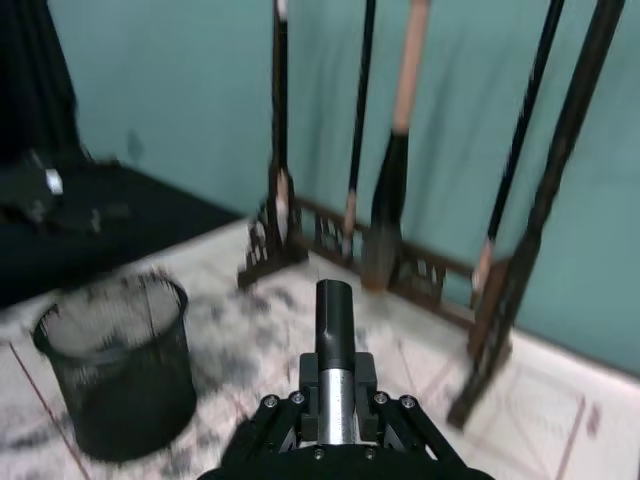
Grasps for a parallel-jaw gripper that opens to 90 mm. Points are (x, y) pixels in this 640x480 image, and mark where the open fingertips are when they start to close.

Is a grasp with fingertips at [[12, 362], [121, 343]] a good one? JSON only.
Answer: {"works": true}

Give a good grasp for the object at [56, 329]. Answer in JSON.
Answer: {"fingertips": [[37, 374], [193, 351]]}

